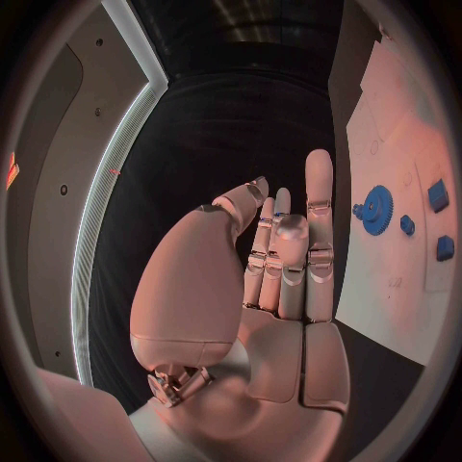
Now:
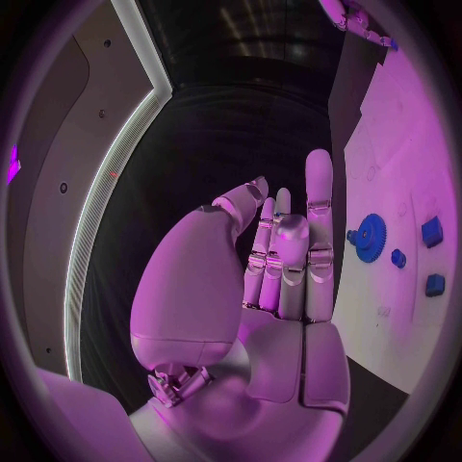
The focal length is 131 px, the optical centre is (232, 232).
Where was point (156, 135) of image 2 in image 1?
[154, 128]
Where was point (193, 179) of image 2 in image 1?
[194, 168]
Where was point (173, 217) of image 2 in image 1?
[175, 207]
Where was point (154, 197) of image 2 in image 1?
[155, 190]
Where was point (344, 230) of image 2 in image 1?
[349, 205]
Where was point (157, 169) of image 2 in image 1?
[157, 162]
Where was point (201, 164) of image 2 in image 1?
[201, 152]
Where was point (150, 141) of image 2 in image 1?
[148, 134]
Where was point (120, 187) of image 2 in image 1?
[121, 183]
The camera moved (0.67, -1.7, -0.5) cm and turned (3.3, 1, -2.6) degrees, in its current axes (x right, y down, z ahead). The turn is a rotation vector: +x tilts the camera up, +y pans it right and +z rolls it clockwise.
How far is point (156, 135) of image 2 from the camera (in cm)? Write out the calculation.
Same point in image 1: (154, 128)
Lens distortion: too large to triangulate
Depth by eye ≈ 88.2 cm
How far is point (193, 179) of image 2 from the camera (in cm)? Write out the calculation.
Same point in image 1: (194, 168)
Lens distortion: too large to triangulate
Depth by eye ≈ 67.5 cm
